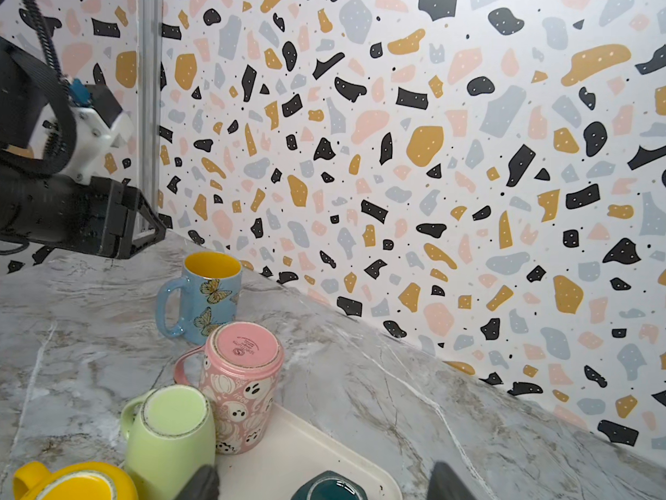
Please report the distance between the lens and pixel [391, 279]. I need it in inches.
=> ~28.1 inches
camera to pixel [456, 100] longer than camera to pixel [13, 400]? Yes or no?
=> Yes
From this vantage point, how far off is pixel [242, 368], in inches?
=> ~14.3 inches
